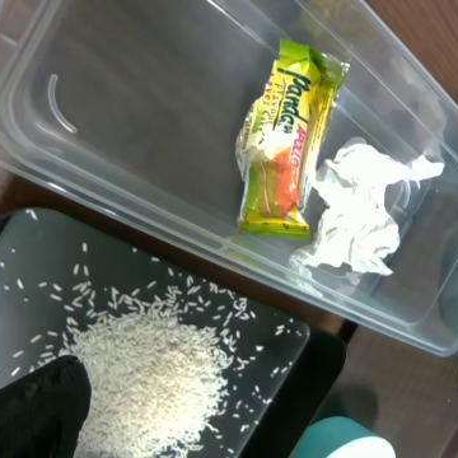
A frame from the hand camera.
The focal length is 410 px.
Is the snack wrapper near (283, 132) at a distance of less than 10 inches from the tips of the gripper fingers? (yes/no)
Yes.

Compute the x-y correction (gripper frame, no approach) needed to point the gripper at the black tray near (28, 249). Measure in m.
left: 0.141; down: 0.042

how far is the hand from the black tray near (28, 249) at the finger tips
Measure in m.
0.201

